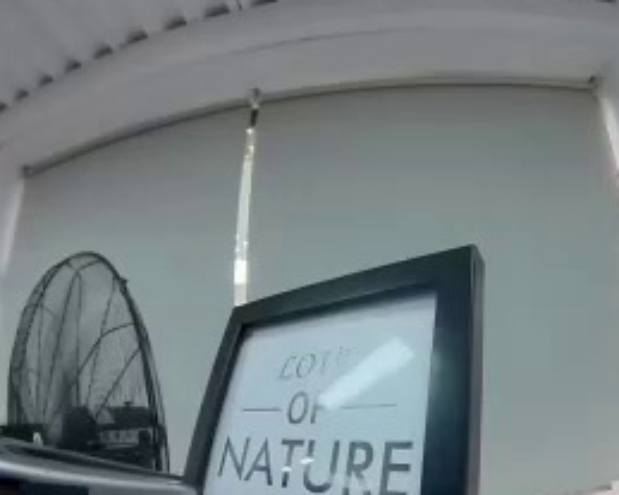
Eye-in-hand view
Query: Taking 300 centimeters as the threshold, is pixel (x=572, y=405) beyond it from the camera? Answer in JSON.
Result: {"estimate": false}
Query: How much distance separates the camera from pixel (x=500, y=194) (cm)? Answer in JSON.
Result: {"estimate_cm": 168}
Query: Quick one: depth of pixel (x=421, y=125) (cm)? Answer in JSON.
Result: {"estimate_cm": 195}
Query: Which is the far one, pixel (x=369, y=257) or pixel (x=534, y=309)? Answer in JSON.
Result: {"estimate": "pixel (x=369, y=257)"}
Query: Tell me the distance from the viewpoint to pixel (x=538, y=187). Report lengths in cm. Answer in JSON.
Result: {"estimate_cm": 164}
Query: Please estimate how far pixel (x=500, y=194) lies from pixel (x=572, y=405). Report lengths in cm. Answer in JSON.
Result: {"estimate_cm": 111}
